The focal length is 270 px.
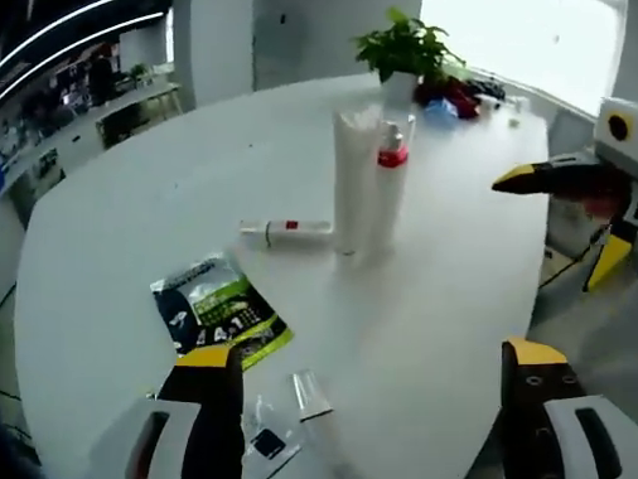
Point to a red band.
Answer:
[394, 158]

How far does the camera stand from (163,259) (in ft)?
1.071

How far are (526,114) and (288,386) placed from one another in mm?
1774

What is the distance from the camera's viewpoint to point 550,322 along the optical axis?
21.8 cm

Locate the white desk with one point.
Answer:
(125, 225)

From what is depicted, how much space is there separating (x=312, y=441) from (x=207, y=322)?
157mm

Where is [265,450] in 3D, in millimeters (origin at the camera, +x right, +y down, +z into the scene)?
(-53, 171, 166)

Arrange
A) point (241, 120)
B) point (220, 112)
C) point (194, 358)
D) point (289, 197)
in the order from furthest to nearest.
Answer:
point (220, 112) > point (241, 120) > point (289, 197) > point (194, 358)

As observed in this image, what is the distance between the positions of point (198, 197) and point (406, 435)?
449mm

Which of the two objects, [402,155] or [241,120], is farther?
[241,120]

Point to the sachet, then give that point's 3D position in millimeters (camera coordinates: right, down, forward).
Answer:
(222, 313), at (-105, 78, 266)

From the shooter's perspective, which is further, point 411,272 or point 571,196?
point 411,272

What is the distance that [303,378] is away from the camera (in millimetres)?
209

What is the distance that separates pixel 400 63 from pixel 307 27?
226.6cm

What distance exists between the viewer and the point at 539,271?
28.1cm

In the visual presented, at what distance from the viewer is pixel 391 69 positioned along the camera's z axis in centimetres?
75.8

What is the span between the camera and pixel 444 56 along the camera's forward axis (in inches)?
28.97

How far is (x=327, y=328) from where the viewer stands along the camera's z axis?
10.02 inches

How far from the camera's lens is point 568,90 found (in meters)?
1.093

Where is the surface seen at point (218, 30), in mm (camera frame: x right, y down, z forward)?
(-1065, -1935, 1833)
